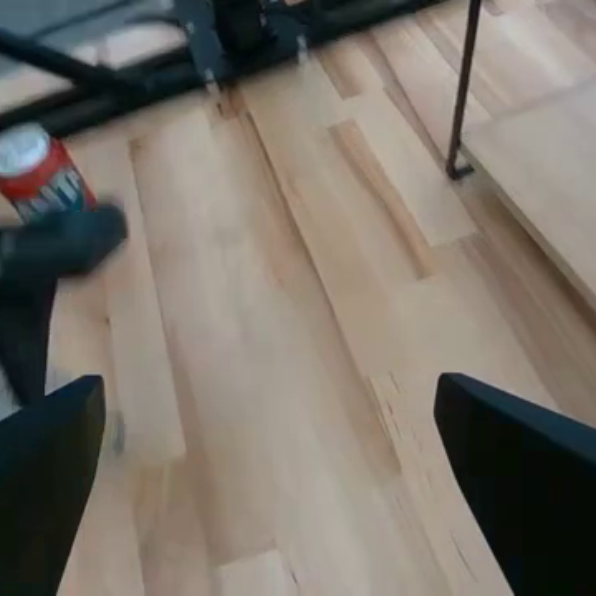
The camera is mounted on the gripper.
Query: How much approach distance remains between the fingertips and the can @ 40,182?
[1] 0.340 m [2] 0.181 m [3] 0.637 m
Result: [1] 0.340 m
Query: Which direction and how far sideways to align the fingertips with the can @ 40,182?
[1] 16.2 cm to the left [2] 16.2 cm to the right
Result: [1] 16.2 cm to the left
